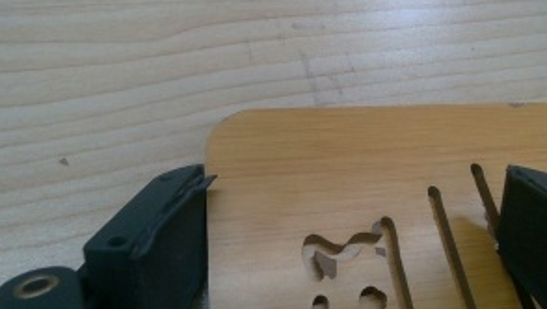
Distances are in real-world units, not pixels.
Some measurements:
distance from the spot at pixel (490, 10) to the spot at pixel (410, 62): 2.2 in
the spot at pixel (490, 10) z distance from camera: 6.6 in
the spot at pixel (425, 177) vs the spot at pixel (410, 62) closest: The spot at pixel (425, 177)
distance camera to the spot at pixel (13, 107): 4.9 in
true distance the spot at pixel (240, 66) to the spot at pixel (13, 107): 2.7 in
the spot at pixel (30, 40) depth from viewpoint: 5.5 in
